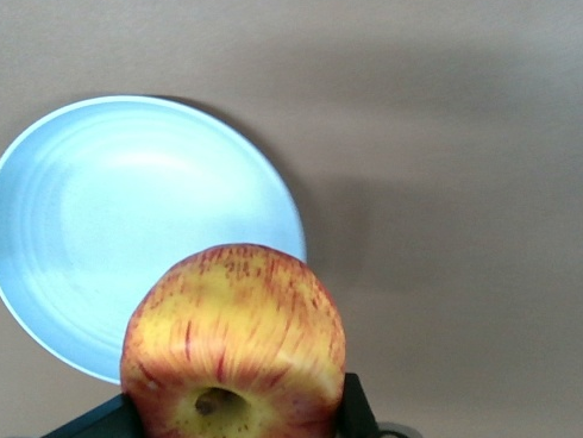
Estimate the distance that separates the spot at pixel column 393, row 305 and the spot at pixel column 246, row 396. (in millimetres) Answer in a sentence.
A string stretched from the spot at pixel column 393, row 305 to the spot at pixel column 246, row 396 would measure 215 mm.

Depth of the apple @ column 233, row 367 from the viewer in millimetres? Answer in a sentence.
The camera sees the apple @ column 233, row 367 at a depth of 115 mm.

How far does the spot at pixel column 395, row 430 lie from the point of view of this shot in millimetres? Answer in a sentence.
The distance between the lens and the spot at pixel column 395, row 430 is 116 mm.

